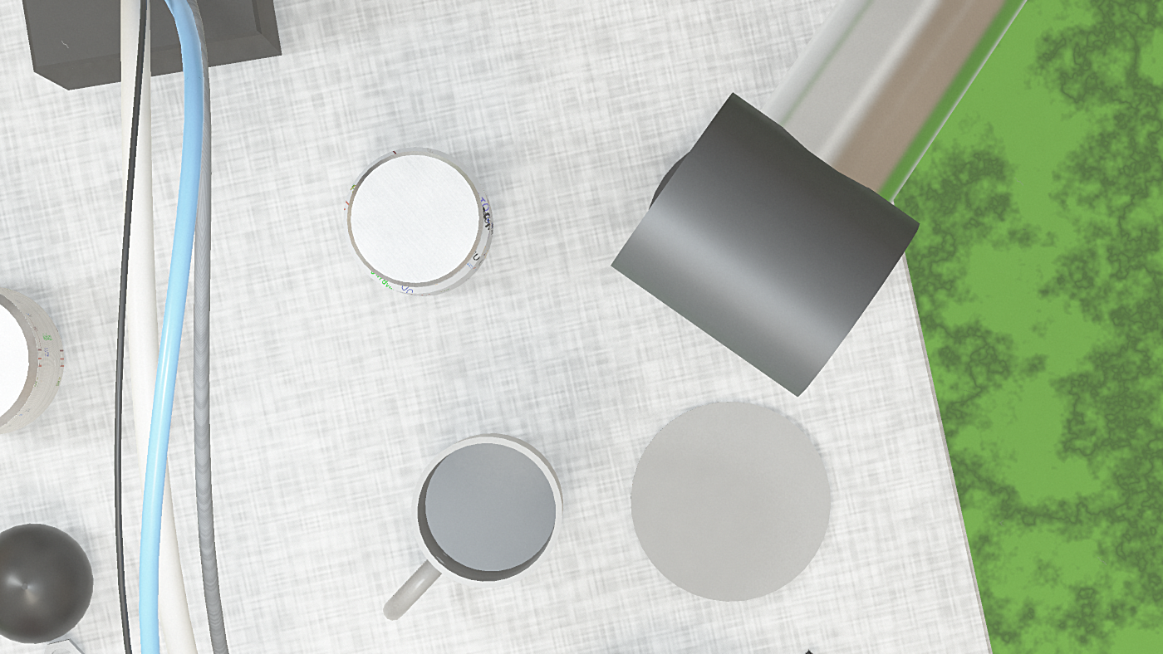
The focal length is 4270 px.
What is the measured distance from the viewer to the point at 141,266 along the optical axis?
1.904 meters

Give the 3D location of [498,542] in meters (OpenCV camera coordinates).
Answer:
(-0.041, 0.107, 2.123)

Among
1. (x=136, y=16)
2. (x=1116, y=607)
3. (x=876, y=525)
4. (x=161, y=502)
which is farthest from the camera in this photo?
(x=1116, y=607)

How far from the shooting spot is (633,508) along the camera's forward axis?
2.123 meters

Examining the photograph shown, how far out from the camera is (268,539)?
2.127 meters

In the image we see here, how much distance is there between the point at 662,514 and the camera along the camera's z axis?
6.965 feet

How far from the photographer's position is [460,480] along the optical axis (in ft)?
6.966

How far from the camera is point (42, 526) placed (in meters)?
2.091

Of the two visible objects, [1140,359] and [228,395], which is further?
[1140,359]

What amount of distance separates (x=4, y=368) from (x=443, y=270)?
213 mm

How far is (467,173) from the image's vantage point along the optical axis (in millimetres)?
2042

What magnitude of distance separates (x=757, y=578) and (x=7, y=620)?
0.370 m

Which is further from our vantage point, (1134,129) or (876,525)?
(1134,129)

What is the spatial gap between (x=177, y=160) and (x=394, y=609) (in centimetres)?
26.0

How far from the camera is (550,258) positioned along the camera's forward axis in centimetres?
212.8

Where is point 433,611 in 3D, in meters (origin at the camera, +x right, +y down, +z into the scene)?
(-0.074, 0.142, 2.127)

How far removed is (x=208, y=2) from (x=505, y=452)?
28.6 centimetres
